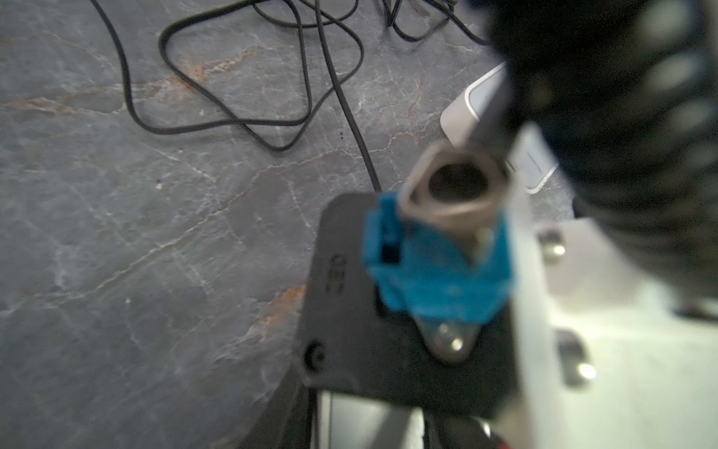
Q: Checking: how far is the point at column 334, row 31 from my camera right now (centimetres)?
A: 14.3
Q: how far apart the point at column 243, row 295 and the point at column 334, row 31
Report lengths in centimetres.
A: 13.8
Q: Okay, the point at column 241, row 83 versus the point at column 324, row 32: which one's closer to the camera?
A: point at column 241, row 83
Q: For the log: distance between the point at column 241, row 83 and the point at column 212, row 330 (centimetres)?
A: 10.0
